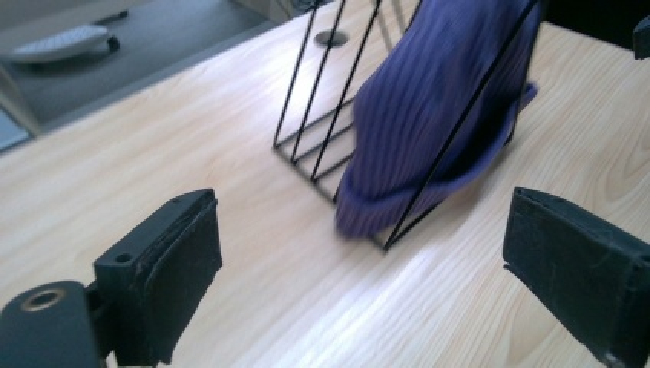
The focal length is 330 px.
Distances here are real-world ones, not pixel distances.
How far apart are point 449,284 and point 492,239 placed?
0.190 ft

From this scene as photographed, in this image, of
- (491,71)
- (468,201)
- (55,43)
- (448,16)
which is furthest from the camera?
(55,43)

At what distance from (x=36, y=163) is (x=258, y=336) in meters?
0.308

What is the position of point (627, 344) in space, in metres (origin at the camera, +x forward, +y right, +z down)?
(0.061, 0.056, 0.029)

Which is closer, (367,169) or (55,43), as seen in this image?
(367,169)

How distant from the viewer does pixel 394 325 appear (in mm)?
239

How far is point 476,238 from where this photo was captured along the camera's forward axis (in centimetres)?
27.9

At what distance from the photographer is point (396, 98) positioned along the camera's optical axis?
20.5 centimetres

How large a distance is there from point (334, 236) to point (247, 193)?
0.094 meters

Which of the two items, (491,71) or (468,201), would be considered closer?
(491,71)

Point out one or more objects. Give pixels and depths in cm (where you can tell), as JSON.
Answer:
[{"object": "rack wires", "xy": [318, 83]}, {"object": "beanie", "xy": [437, 115], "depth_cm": 21.7}]

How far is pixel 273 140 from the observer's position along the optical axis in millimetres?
355

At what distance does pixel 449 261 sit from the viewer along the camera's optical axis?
0.267 m

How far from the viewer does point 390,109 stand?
0.208 metres

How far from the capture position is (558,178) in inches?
12.28

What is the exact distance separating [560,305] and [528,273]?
11 millimetres

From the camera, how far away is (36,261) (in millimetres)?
279

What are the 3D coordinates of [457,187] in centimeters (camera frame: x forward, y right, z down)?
(26.5, 10.5, 0.3)
